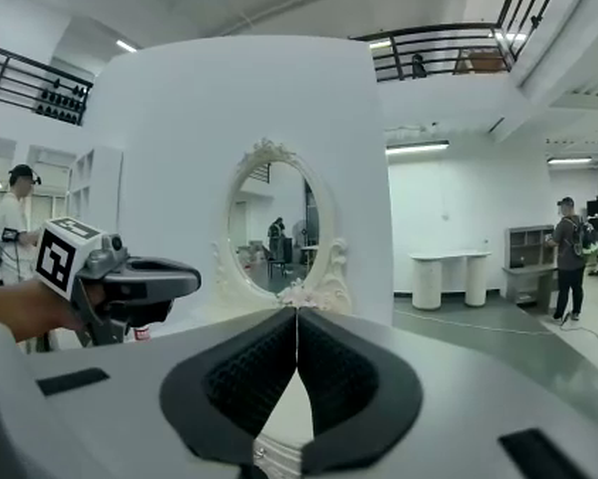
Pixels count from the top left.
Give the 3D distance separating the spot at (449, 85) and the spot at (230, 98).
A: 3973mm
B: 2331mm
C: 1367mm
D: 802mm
B
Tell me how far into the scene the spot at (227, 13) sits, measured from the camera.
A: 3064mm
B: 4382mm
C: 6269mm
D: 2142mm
A
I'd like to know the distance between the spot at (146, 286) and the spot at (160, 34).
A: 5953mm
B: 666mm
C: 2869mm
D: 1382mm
A
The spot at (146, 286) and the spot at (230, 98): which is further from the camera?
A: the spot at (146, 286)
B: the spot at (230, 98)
B
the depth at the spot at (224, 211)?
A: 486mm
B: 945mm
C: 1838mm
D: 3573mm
B
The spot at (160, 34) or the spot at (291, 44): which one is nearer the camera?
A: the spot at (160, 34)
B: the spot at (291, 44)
B
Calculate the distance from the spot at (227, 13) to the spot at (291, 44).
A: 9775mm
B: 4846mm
B
